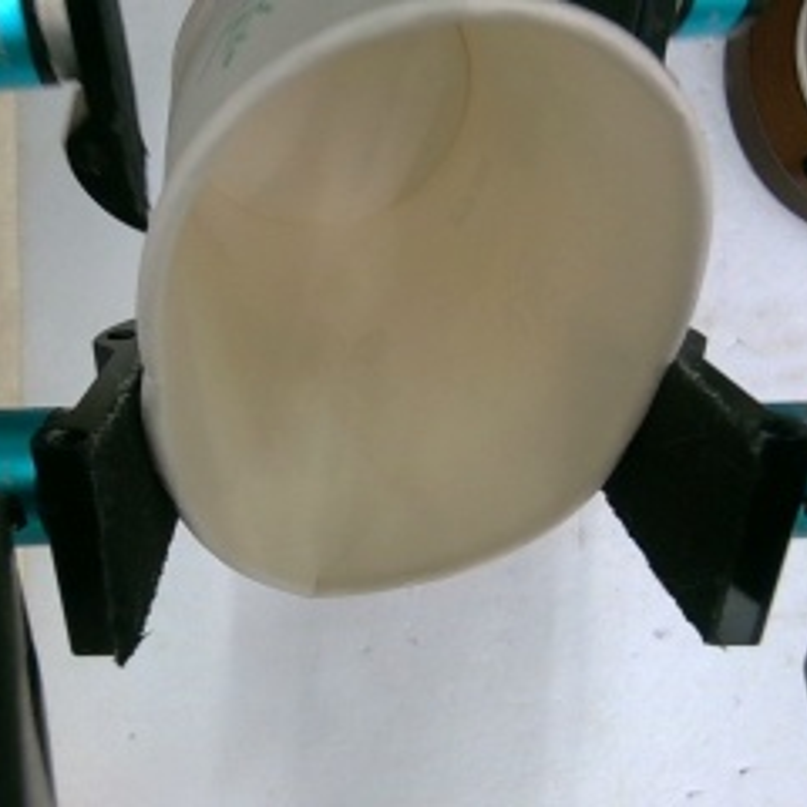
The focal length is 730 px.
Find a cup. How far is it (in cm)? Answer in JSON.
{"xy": [425, 260], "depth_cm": 12.2}
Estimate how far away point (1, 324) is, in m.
0.202
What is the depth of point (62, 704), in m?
0.206
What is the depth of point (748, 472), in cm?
7.5
